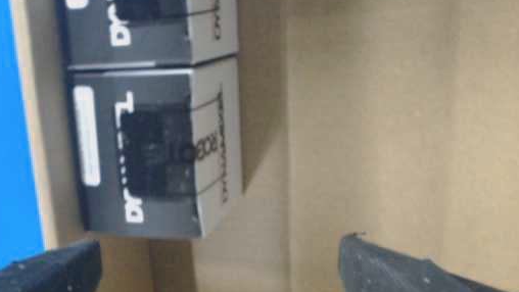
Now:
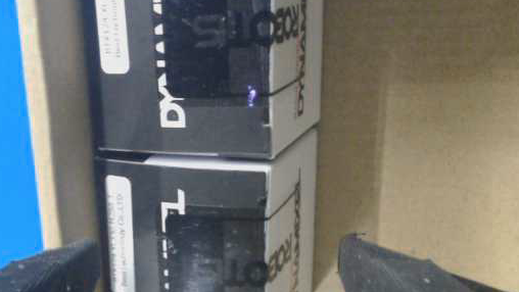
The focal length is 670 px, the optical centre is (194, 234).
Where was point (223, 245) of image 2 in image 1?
[162, 133]
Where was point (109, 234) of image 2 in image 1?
[79, 135]
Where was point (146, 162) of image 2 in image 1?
[103, 74]
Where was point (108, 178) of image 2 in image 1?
[76, 88]
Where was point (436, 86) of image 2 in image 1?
[321, 18]
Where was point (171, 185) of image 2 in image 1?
[122, 89]
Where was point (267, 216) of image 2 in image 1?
[192, 108]
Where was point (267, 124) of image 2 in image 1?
[187, 37]
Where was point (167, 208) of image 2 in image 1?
[120, 108]
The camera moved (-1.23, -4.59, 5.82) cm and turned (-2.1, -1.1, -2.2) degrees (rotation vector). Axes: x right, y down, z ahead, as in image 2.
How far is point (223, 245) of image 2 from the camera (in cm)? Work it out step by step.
Match in image 1: (162, 133)
Lens distortion: small
Without the rotation = (162, 133) rotated by (2.1, 1.1, 2.2) degrees = (179, 107)
Disparity in y = 107 − 245 = -138 px
Pixels from centre = 107 − 234 = -127 px
Depth = (focal length × move down − pixels from centre × move ahead) ÷ disparity = (670 × (-4.59) − (-127) × 5.82) ÷ (-138) = (-3075.3 − (-739.14)) ÷ (-138) = -2336.16 ÷ (-138) = 16.9 cm
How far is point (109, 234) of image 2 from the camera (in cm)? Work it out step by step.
Match in image 1: (79, 135)
Lens distortion: small
Without the rotation = (79, 135) rotated by (2.1, 1.1, 2.2) degrees = (96, 106)
Disparity in y = 106 − 234 = -128 px
Pixels from centre = 106 − 234 = -128 px
Depth = (focal length × move down − pixels from centre × move ahead) ÷ disparity = (670 × (-4.59) − (-128) × 5.82) ÷ (-128) = (-3075.3 − (-744.96)) ÷ (-128) = -2330.34 ÷ (-128) = 18.2 cm
